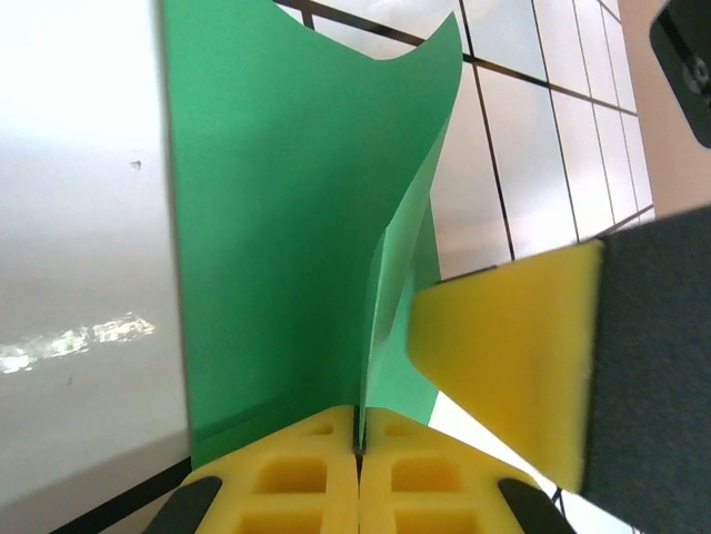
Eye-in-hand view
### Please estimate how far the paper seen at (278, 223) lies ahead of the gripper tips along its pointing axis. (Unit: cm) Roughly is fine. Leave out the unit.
3

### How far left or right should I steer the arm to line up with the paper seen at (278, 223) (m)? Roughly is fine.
left by 0.02

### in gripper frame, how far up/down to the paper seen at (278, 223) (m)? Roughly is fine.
up by 0.04

